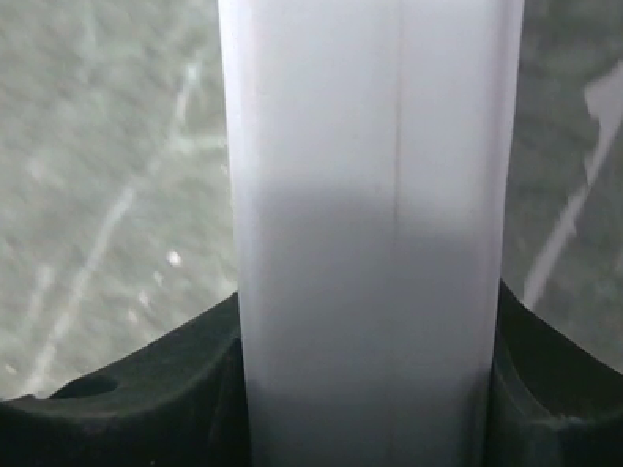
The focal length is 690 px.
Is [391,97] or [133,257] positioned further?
[133,257]

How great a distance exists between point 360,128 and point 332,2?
0.041 ft

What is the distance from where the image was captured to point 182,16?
18.8 centimetres

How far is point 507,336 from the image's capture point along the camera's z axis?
91mm

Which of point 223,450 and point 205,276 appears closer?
point 223,450

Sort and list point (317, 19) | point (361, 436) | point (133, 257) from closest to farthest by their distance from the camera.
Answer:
point (317, 19) < point (361, 436) < point (133, 257)

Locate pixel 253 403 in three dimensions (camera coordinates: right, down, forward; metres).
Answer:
(-0.007, 0.020, 0.086)

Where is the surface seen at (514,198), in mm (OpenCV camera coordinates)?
(49, -9, 161)

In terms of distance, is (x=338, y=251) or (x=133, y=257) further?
(x=133, y=257)

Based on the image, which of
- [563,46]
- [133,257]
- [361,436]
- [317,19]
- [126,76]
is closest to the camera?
[317,19]

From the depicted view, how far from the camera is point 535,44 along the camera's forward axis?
0.482 feet

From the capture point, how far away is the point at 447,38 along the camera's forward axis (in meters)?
0.063

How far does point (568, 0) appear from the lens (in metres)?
0.141

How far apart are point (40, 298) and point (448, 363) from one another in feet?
0.665

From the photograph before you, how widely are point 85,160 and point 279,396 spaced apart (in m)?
0.157

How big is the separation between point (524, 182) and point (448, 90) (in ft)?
0.332

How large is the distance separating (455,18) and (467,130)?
11mm

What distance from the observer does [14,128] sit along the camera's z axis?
0.231 meters

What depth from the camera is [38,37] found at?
214 millimetres

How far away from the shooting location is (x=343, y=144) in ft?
0.226

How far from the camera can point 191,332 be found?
0.100 meters

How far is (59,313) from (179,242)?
0.203 feet

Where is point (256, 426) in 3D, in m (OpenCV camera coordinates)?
(-0.006, 0.023, 0.088)
